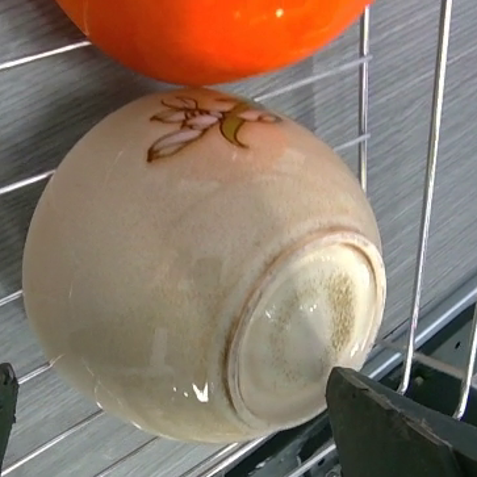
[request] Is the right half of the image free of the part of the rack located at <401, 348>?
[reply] no
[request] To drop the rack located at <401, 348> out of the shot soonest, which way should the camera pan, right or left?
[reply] left
